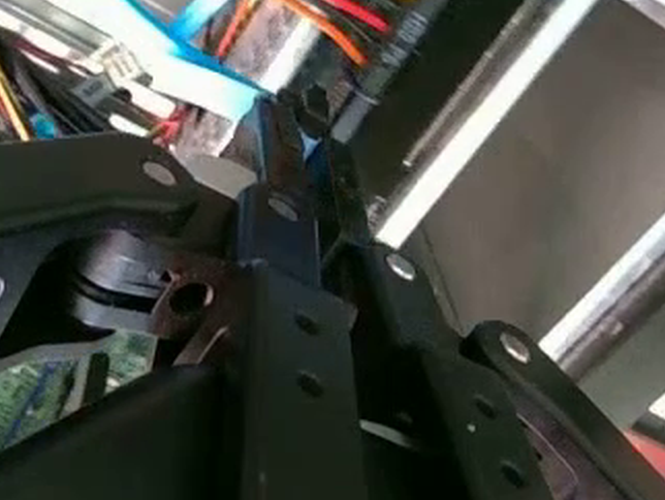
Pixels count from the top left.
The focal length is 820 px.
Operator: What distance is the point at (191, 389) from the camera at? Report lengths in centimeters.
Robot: 8.4
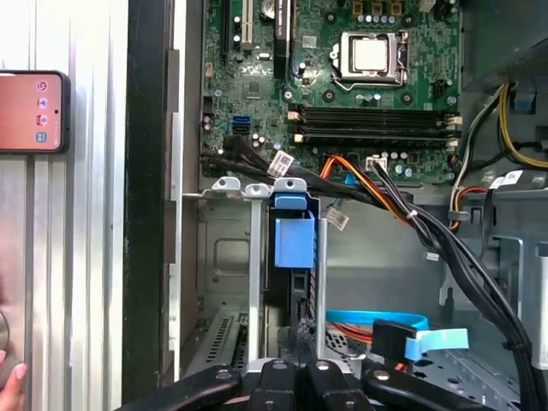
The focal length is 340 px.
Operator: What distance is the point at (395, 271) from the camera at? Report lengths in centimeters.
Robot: 34.1
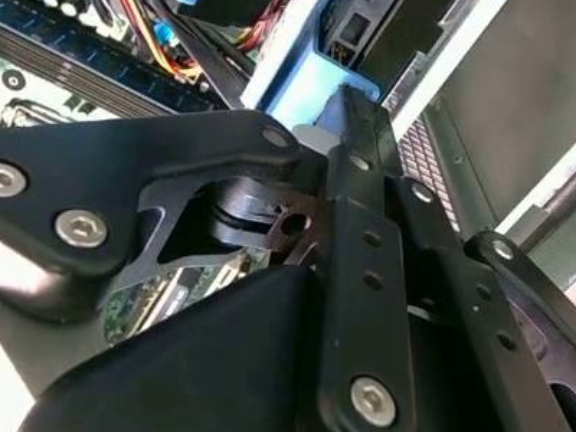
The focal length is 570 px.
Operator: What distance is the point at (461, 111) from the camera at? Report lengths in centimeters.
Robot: 26.6
